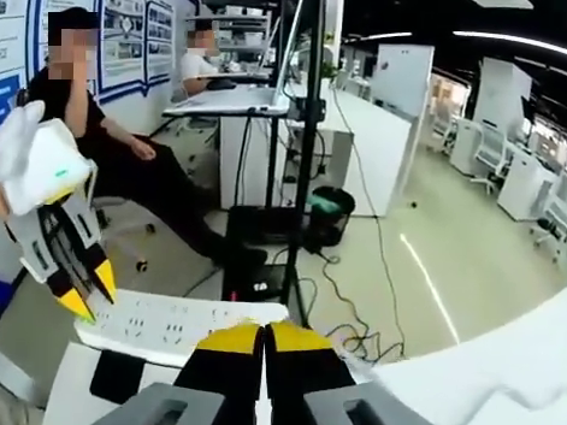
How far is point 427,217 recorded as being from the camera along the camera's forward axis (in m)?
1.961

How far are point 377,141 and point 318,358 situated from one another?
1.655 m

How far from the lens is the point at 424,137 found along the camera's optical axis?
13.426 ft

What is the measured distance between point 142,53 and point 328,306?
317.9cm

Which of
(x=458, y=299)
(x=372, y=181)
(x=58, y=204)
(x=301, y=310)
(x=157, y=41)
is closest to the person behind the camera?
(x=58, y=204)

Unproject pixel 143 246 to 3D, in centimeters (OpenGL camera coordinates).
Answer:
(-83.4, -20.7, -135.2)

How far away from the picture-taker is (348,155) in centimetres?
156.2

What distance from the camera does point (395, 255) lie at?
1.506 metres

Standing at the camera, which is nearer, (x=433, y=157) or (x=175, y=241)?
(x=175, y=241)

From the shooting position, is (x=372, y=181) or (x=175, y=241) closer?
(x=175, y=241)

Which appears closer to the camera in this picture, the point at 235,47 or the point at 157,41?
the point at 157,41

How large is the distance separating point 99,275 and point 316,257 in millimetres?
1313

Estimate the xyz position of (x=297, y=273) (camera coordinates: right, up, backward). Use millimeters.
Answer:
(79, -325, -1320)

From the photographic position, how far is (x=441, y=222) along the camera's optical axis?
6.294ft

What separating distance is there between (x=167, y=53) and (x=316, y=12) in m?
3.589

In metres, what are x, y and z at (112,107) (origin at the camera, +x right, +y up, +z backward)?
(-1.640, 1.025, -1.899)

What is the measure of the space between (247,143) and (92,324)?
1.404m

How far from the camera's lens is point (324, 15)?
500 millimetres

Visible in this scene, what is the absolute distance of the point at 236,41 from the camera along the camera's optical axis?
141.83 inches

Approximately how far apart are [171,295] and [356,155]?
1.359 metres

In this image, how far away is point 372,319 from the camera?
1.095 m

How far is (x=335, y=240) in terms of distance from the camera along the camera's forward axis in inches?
59.79

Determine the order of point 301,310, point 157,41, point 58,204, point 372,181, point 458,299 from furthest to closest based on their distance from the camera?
point 157,41
point 372,181
point 458,299
point 301,310
point 58,204
